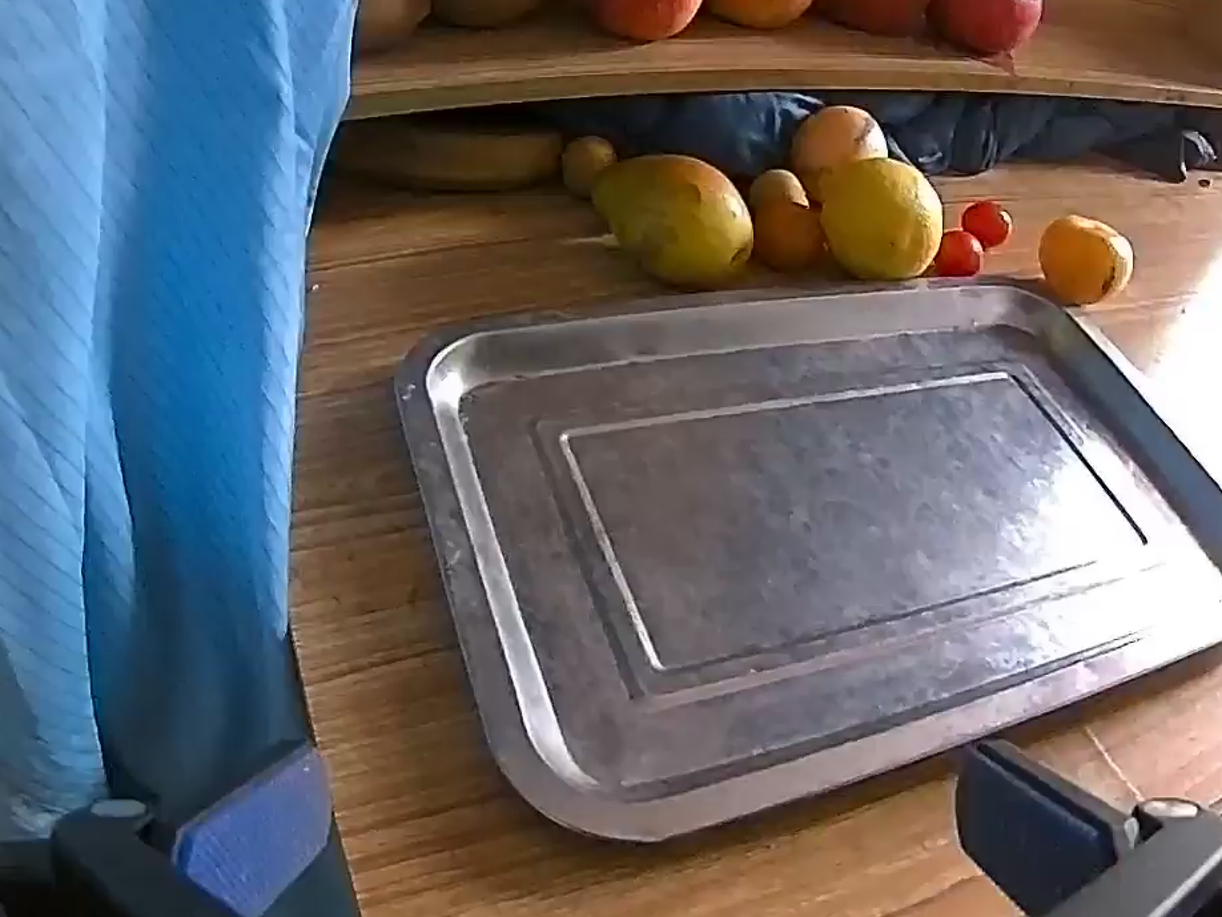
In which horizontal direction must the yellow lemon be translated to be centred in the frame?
left
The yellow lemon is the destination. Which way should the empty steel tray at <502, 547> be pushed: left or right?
right
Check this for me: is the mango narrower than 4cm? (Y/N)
N.
